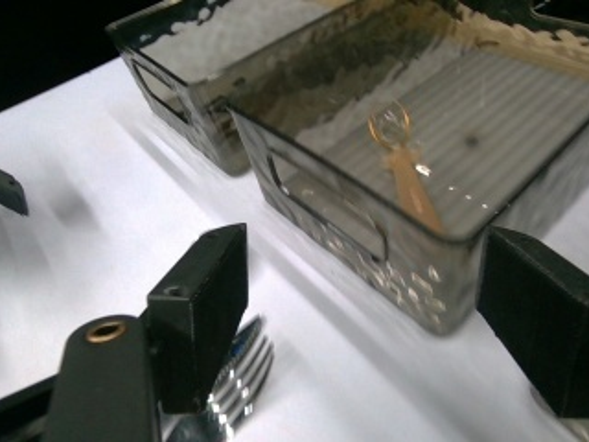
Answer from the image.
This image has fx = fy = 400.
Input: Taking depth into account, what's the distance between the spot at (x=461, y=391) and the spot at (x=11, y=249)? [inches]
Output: 12.1 inches.
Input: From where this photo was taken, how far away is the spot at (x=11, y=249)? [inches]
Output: 11.7 inches.
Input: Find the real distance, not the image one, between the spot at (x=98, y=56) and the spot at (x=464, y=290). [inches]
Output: 21.7 inches.
